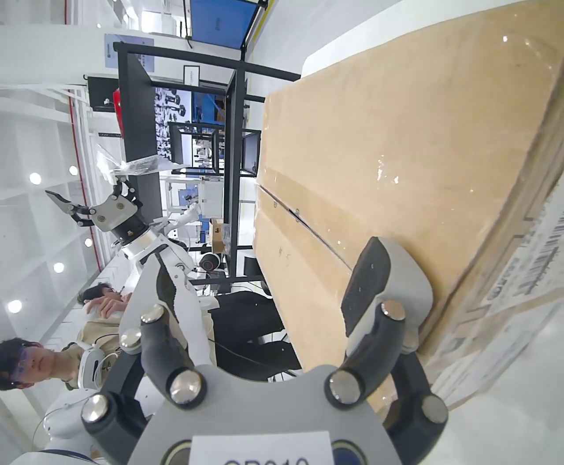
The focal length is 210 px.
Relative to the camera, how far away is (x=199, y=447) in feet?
0.20

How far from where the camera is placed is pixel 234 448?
0.06 metres

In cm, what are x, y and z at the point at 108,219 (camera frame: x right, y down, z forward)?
(-29.9, -3.1, 38.7)

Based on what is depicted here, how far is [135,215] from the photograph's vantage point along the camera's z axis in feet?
1.36

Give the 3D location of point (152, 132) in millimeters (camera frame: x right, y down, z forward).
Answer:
(-500, -434, 870)

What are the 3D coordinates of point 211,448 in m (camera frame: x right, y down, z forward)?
(-0.017, 0.060, 0.059)

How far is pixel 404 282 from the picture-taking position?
0.256ft

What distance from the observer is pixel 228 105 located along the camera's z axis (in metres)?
0.94

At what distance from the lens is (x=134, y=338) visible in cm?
7.5

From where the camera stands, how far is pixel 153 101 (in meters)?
0.90

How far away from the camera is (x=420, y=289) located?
7.8 centimetres

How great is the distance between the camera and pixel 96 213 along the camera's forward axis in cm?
37.8
